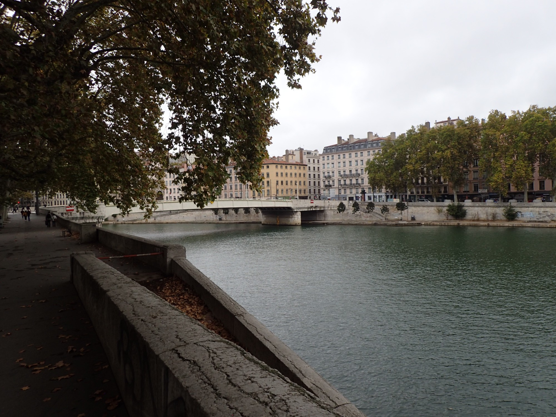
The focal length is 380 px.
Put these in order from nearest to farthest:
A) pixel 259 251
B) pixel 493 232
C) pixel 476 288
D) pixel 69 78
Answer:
pixel 69 78
pixel 476 288
pixel 259 251
pixel 493 232

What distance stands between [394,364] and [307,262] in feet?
58.8

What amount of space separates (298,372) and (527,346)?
1058 centimetres

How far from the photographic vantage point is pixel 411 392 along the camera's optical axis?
1062 centimetres

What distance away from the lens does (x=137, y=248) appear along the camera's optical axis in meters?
15.3

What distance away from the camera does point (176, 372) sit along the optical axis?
3250mm

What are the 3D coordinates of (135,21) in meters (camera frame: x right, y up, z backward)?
(-4.18, 5.48, -11.12)

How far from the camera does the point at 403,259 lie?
30.0 metres

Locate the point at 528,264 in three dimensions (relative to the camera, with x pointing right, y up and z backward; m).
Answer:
(17.51, -3.90, -26.55)

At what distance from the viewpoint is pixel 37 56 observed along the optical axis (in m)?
8.68

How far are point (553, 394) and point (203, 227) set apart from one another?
66203mm

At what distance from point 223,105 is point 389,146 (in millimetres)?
64447

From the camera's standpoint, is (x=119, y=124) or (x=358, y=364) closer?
(x=358, y=364)

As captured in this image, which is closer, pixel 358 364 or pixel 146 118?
pixel 358 364

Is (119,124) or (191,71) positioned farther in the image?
(119,124)

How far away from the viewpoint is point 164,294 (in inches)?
421

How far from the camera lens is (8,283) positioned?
37.3 ft

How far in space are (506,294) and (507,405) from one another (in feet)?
37.2

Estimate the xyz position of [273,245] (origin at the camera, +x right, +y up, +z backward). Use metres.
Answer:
(-0.44, -3.98, -41.06)

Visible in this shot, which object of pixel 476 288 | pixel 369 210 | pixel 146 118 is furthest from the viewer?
pixel 369 210

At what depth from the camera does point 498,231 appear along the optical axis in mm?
47000

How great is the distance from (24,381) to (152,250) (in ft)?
29.3

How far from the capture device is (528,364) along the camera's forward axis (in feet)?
39.7
